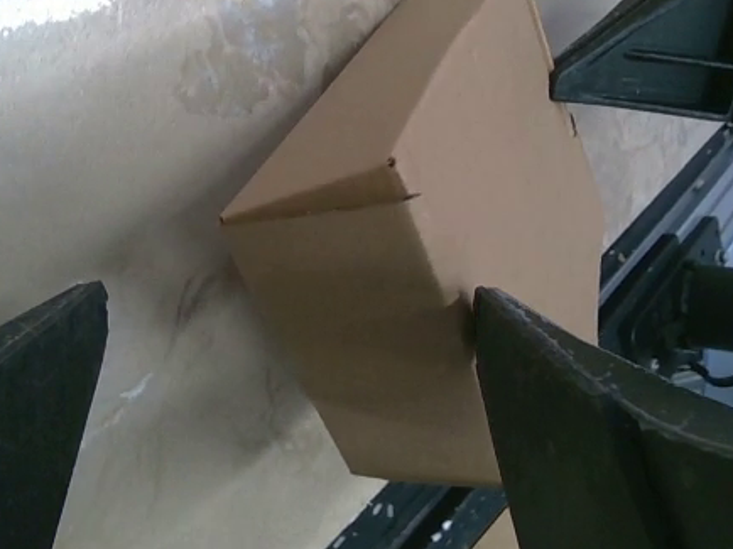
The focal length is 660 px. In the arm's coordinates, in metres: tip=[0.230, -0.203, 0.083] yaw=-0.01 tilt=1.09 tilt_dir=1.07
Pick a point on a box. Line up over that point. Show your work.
Box: at (434, 179)
Spot straight below the gripper: (132, 278)
Offset right in the image ≈ 0.027 m
Offset up in the image ≈ 0.027 m
Image right, in the arm's axes = (cos(yaw), sin(yaw)) = (cos(-0.01), sin(-0.01)) = (1.000, -0.010)
Image up, in the arm's axes = (-sin(yaw), cos(yaw)) = (0.010, 1.000)
Move = offset right × image right + offset up × image up = 0.027 × (1.000, -0.010) + 0.027 × (0.010, 1.000) = (0.027, 0.027) m
Target = tip + move = (0.230, -0.203) + (0.027, 0.027) = (0.257, -0.176) m
Distance to move = √(0.027² + 0.027²) = 0.038 m
Lined up already (within 0.02 m)? 0.038 ≥ 0.02, so no
